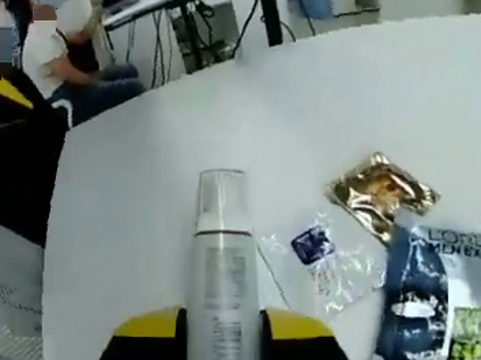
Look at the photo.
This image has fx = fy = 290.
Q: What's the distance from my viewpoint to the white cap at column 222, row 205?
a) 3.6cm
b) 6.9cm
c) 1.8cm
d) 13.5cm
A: d
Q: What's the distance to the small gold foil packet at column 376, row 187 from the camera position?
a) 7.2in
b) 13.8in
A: a
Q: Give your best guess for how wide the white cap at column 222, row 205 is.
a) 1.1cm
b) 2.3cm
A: b
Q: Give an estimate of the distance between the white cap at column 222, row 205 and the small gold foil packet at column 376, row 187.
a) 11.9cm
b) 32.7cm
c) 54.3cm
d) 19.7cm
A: a
